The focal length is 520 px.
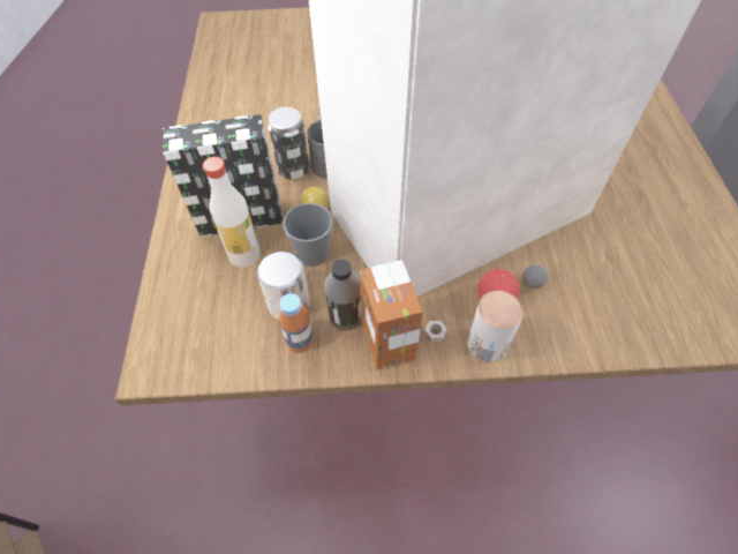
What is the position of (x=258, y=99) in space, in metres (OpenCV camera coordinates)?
(-0.262, -0.423, 1.243)

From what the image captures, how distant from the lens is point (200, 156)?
852 millimetres

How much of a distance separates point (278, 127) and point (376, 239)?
312mm

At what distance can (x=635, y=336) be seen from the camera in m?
0.883

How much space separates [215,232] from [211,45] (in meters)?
0.647

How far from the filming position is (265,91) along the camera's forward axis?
126.0 centimetres

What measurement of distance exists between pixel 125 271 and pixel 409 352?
5.439ft

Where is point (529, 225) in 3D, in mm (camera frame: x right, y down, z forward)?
(290, -92, 942)

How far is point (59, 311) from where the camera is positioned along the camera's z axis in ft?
6.574

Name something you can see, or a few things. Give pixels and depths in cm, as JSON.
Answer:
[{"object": "ball", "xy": [535, 276], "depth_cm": 90.6}, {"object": "box", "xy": [239, 162], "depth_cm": 87.9}, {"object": "bottle", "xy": [344, 297], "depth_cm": 80.6}]

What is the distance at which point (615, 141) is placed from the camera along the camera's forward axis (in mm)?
863

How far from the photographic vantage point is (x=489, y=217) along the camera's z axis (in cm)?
84.4

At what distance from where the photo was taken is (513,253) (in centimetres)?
98.3

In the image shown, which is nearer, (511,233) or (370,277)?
(370,277)

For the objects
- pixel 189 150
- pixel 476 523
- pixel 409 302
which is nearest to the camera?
pixel 409 302

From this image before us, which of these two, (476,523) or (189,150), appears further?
(476,523)

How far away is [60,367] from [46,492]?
43.5 centimetres

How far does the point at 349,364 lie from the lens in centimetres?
85.9
